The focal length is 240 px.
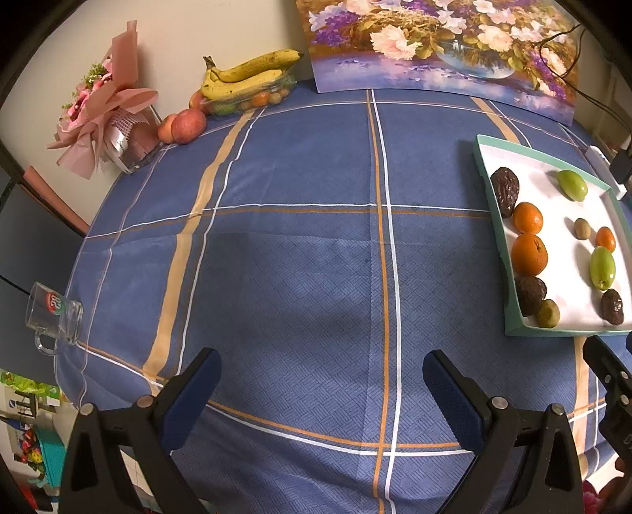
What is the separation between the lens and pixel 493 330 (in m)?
0.159

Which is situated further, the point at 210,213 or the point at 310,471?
the point at 210,213

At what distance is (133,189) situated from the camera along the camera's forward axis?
36.7 centimetres

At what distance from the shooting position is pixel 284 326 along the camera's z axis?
196 millimetres

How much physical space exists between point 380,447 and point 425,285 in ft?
0.438

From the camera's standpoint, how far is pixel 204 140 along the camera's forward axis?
0.363 metres

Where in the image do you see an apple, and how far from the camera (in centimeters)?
(188, 125), 34.7 centimeters

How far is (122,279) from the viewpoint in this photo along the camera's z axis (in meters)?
0.265

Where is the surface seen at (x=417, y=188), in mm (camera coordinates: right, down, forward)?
(103, -94, 226)

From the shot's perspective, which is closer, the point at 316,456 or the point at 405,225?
the point at 316,456

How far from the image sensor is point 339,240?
0.218 m

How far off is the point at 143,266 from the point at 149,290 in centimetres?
4.4

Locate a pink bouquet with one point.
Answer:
[102,115]

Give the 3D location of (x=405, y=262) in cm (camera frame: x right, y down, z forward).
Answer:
(7.3, -1.3, 19.8)

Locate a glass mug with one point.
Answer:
(53, 312)

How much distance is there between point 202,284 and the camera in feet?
0.754

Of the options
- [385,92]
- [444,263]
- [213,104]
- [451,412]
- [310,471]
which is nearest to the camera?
[451,412]

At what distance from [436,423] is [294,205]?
0.240m

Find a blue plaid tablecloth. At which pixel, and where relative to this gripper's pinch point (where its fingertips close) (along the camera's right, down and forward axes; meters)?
[300, 245], offset (-0.018, -0.065, 0.093)

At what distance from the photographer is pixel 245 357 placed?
7.54 inches

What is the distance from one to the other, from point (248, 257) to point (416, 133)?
0.261 metres
